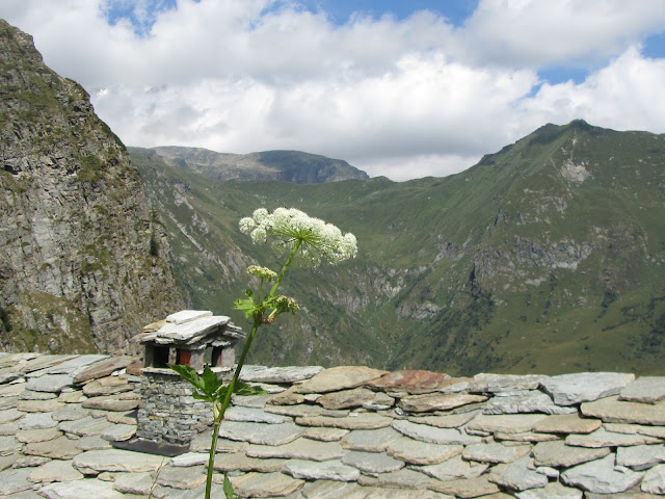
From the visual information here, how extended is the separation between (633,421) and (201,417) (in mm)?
7754

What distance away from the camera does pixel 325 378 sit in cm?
1126

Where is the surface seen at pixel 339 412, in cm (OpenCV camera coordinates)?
(13, 309, 1016)

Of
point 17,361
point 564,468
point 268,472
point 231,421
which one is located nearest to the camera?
point 564,468

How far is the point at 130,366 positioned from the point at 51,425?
86.7 inches

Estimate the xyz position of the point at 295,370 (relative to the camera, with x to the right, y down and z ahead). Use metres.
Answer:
(-0.85, 2.77, 12.27)

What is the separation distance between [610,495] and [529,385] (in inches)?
119

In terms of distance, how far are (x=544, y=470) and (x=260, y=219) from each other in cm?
522

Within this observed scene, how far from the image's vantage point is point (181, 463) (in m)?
9.67

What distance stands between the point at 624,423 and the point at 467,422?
7.91 feet

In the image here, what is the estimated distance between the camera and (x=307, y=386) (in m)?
11.2

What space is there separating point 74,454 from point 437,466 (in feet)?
23.6

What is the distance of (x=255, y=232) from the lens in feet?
21.4

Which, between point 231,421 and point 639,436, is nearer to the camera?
point 639,436

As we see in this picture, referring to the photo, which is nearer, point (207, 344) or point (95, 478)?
point (95, 478)

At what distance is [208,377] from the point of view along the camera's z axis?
4.78m

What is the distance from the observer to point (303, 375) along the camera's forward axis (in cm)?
1178

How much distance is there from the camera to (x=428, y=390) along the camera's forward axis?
33.6 feet

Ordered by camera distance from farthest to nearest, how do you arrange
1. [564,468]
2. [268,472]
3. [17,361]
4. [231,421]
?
[17,361] → [231,421] → [268,472] → [564,468]

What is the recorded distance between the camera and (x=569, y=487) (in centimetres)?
709

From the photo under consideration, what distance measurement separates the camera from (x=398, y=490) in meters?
7.79

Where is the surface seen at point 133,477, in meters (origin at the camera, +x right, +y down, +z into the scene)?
(-3.54, 4.06, 9.53)
